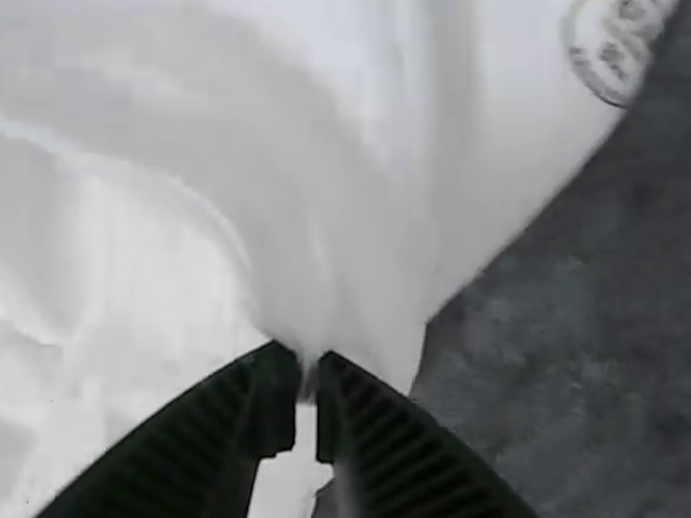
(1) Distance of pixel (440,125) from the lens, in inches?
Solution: 6.5
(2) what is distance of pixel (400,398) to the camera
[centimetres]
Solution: 11.7
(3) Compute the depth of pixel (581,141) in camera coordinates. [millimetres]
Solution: 173
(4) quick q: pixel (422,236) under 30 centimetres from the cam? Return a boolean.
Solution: True
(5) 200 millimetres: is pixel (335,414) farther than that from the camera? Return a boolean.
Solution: False
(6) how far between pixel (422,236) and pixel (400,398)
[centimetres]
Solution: 6.3
